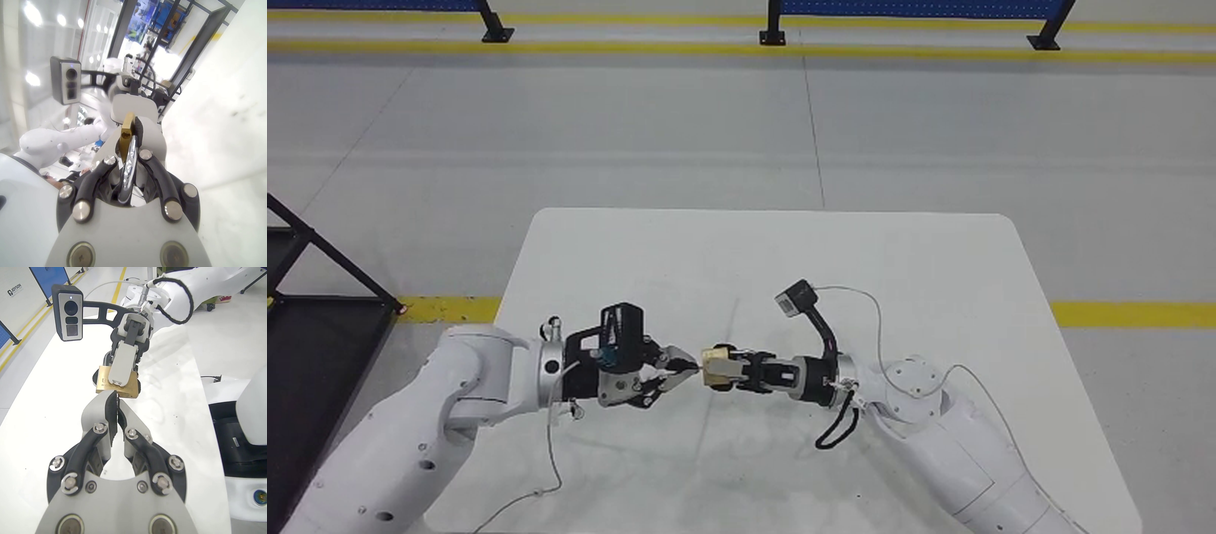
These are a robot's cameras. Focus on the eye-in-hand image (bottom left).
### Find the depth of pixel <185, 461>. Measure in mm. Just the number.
239

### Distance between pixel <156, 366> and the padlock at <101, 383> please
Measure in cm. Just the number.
28.5

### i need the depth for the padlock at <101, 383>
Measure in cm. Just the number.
12.2

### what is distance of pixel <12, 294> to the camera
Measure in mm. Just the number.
1634

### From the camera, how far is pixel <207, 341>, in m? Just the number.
1.398

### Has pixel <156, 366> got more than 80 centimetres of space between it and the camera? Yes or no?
no

